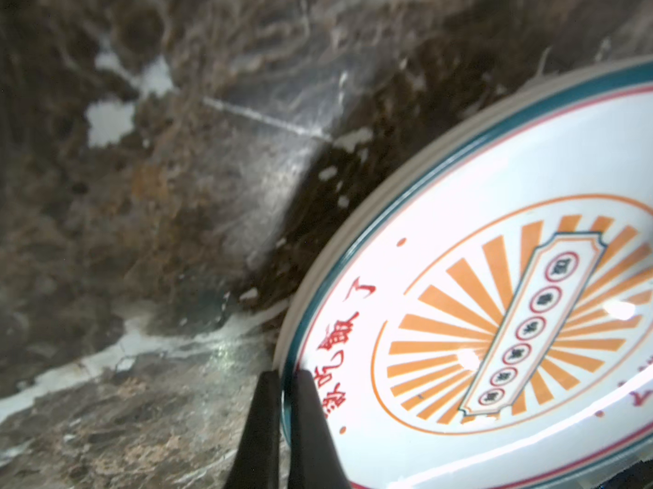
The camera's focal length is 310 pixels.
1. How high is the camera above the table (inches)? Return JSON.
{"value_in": 2.7}
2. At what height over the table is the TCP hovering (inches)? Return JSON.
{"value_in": 0.7}
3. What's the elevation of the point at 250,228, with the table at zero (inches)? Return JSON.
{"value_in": 0.0}
